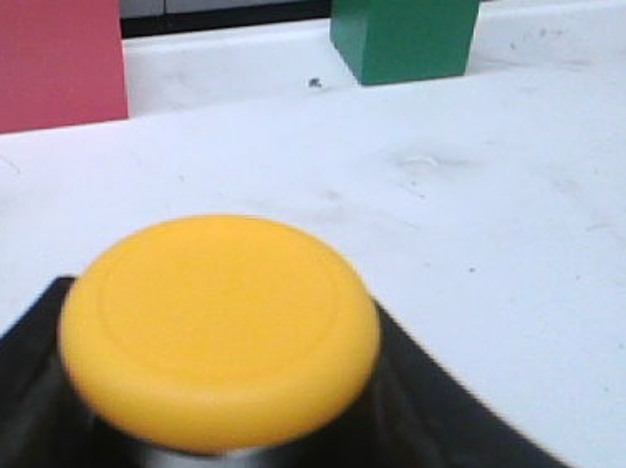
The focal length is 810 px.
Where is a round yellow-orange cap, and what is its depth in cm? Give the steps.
Location: (219, 328)
Edge pixels: (60, 334), (378, 334)
Size in the image = 378 − 60 = 318 px
True size ≈ 3.7 cm
Depth = focal length × true size ÷ size in the image = 810 × 3.7 ÷ 318 = 9.4 cm
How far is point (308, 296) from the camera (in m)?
0.10
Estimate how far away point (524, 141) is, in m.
0.32
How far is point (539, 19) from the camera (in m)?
0.41
